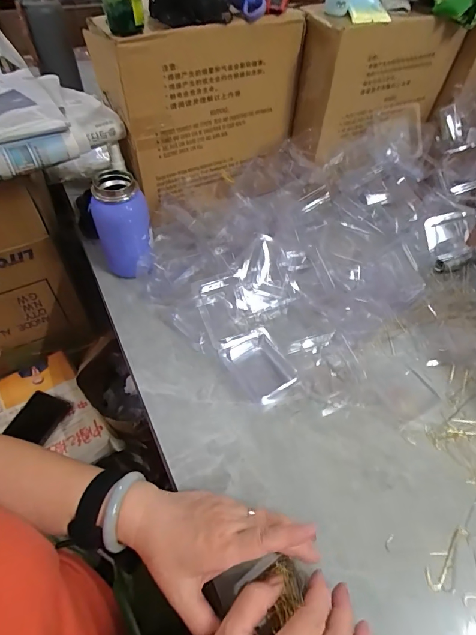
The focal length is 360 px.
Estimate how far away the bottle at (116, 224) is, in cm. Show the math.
Edges: (100, 172), (135, 277)
Real size ≈ 15.3 cm
Apparent size = √((135 − 100)² + (277 − 172)²) = 111 px
Distance = focal length × real size / apparent size = 360 × 15.3 / 111 = 49.6 cm
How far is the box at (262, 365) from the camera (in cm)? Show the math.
Edges: (227, 337), (272, 400)
Real size ≈ 9.6 cm
Apparent size = √((272 − 227)² + (400 − 337)²) = 77 px
Distance = focal length × real size / apparent size = 360 × 9.6 / 77 = 44.9 cm
